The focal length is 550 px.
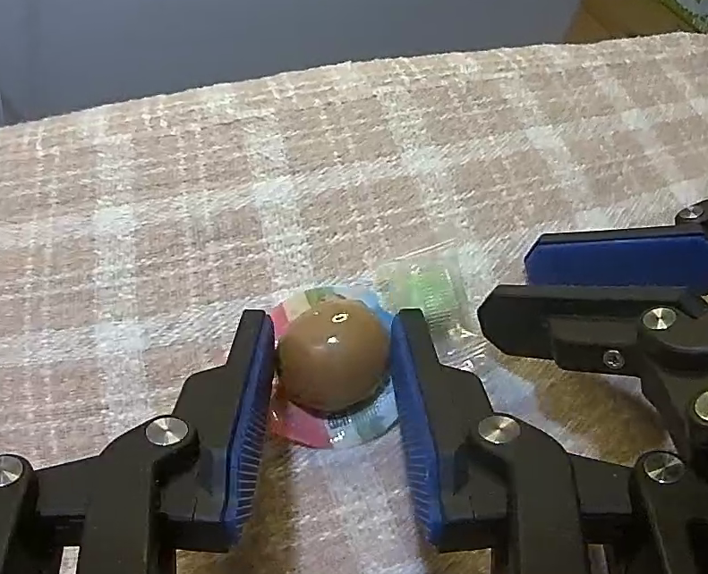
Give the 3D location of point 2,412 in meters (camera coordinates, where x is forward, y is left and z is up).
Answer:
(0.120, 0.089, -0.037)

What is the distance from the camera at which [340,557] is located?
0.381 ft

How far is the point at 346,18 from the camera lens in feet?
2.044

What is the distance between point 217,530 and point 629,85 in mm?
226

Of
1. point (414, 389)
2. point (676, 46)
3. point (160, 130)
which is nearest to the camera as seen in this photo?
point (414, 389)

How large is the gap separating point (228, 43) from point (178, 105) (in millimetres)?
490

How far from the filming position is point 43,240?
145 mm

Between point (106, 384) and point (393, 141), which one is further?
point (393, 141)

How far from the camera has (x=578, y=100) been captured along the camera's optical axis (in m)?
0.196

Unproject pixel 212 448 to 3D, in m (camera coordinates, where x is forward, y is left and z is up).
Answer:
(0.081, 0.021, -0.026)

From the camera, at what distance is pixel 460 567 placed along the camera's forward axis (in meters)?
0.117

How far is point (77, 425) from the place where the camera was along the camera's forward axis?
122mm

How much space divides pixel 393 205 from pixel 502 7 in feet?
2.172

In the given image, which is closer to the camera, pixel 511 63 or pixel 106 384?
pixel 106 384

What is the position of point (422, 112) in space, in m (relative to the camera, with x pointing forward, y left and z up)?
(0.184, -0.024, 0.060)

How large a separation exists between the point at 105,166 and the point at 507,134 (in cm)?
13.7

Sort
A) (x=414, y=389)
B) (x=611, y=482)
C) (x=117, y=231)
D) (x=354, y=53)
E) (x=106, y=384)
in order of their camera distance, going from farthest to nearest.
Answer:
(x=354, y=53)
(x=117, y=231)
(x=106, y=384)
(x=414, y=389)
(x=611, y=482)

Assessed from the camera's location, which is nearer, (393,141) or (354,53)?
(393,141)

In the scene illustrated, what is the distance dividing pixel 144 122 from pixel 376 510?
14.1 centimetres

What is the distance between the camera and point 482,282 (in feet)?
0.504

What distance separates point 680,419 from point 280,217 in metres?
0.118

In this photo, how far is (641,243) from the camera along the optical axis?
124 mm

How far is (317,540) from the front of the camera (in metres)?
0.117
